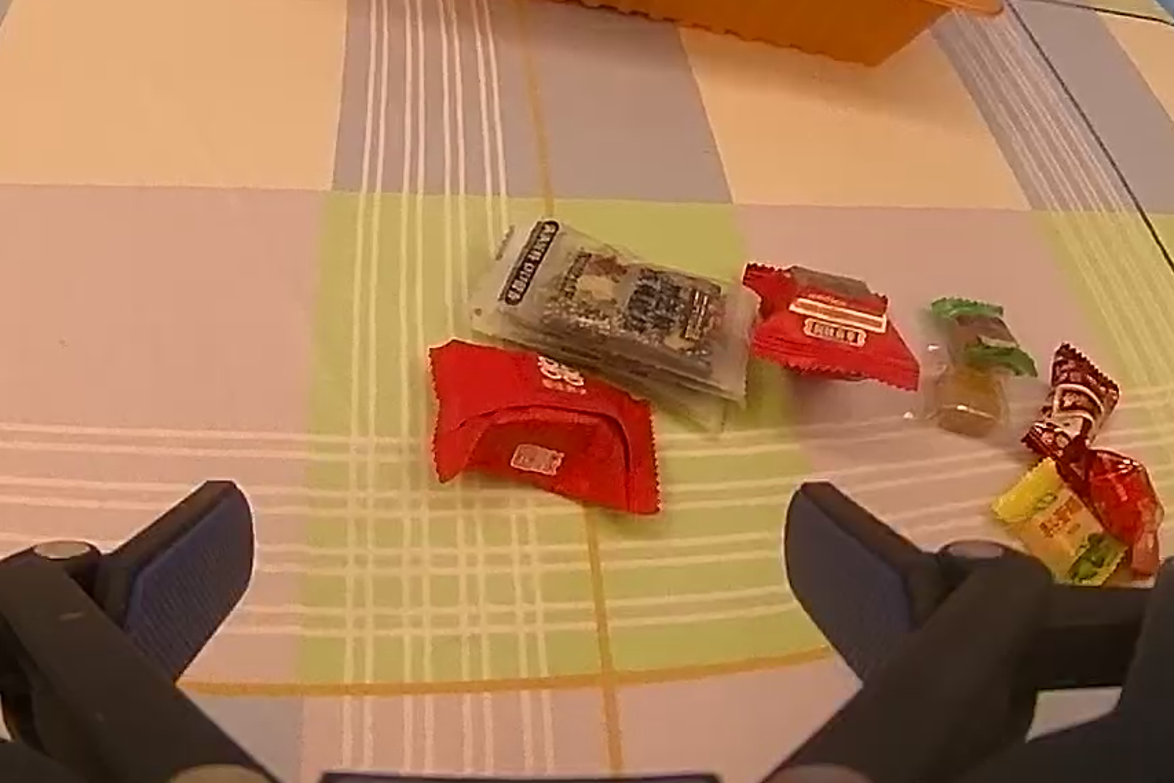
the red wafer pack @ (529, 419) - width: 35 millimeters
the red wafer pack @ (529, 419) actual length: 63 millimeters
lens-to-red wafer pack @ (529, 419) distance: 269 millimeters
